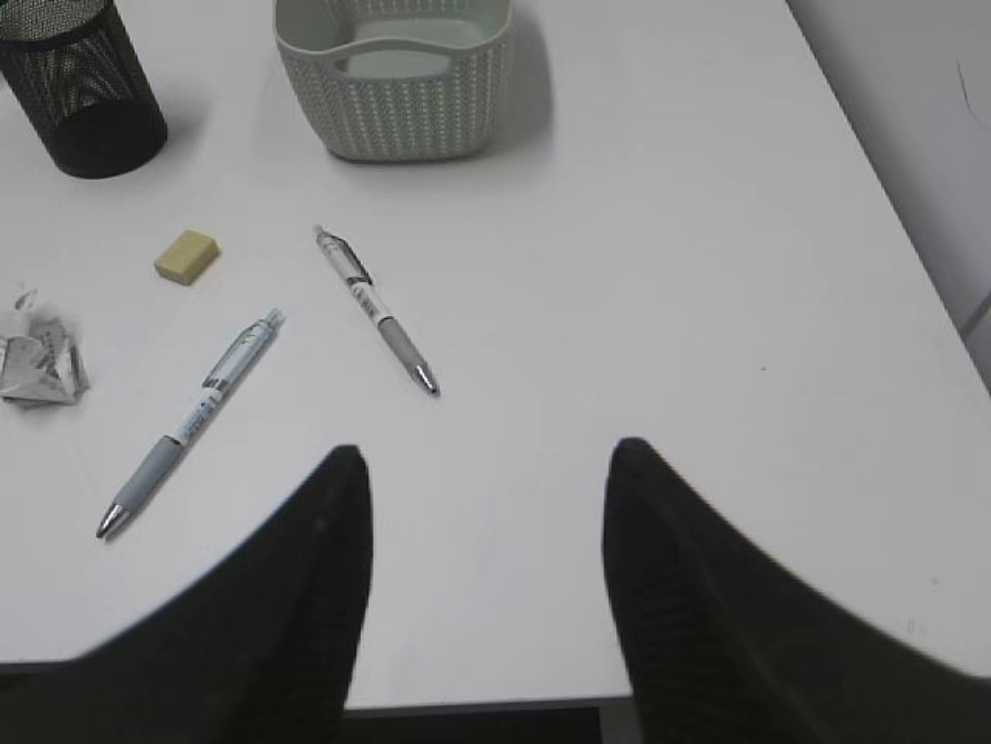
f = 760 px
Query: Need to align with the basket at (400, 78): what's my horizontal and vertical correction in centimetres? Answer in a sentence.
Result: Pointing the fingers straight at the basket at (400, 78) calls for a shift of 4.7 centimetres left and 2.9 centimetres up.
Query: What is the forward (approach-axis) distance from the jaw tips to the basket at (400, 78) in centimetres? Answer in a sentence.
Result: The gripper's remaining advance to be level with the basket at (400, 78) is 37.7 centimetres.
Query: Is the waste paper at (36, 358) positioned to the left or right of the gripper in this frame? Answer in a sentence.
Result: Relative to the end effector, the waste paper at (36, 358) falls on the left.
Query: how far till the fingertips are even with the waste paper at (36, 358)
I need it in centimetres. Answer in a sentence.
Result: The forward offset of the waste paper at (36, 358) from the gripper's fingertips along the approach axis is 26.7 centimetres.
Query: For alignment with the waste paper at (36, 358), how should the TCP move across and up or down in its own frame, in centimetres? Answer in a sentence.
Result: The alignment correction needed for the waste paper at (36, 358) in the gripper frame is 23.2 centimetres left and 9.9 centimetres down.
